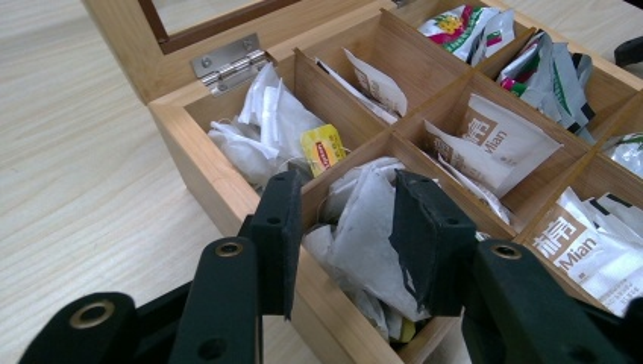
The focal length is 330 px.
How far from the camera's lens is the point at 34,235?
0.189 meters

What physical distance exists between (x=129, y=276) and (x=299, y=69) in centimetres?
14.9

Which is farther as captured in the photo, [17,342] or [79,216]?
[79,216]

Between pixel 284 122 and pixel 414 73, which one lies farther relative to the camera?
pixel 414 73

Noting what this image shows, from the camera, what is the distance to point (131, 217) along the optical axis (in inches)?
7.86

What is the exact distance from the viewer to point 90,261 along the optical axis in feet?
0.603

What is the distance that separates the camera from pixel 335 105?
17.4 centimetres

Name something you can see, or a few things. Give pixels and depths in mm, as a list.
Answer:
- white sachet (364, 228): 104 mm

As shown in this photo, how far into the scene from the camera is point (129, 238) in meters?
0.192

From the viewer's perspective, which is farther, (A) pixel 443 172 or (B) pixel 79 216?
(B) pixel 79 216

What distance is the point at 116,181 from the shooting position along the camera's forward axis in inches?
8.33

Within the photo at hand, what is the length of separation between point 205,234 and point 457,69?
17.6 cm

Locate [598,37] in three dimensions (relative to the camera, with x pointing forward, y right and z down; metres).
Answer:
(0.347, 0.293, -0.154)

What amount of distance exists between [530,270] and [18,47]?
1.244ft

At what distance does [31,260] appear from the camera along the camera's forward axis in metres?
0.182

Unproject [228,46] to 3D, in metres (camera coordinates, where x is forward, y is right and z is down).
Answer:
(0.165, -0.047, -0.068)

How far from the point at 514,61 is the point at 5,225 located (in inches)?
12.24

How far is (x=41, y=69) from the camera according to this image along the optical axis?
0.259m
